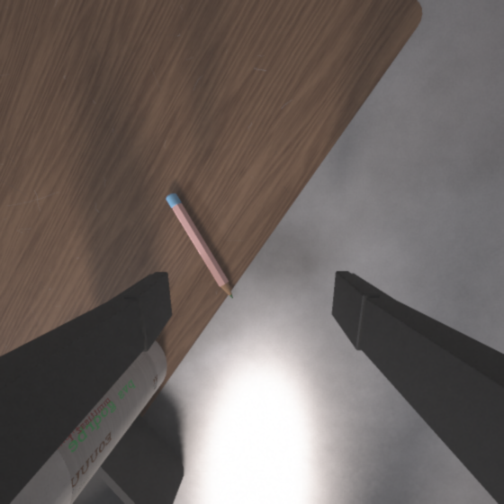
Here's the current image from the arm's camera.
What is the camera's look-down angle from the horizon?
About 80 deg

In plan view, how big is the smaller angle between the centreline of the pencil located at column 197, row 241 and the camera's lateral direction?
About 59 deg

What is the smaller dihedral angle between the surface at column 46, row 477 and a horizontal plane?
About 90 deg

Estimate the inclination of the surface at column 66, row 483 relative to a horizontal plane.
About 90 deg

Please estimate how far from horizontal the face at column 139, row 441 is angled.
About 90 deg

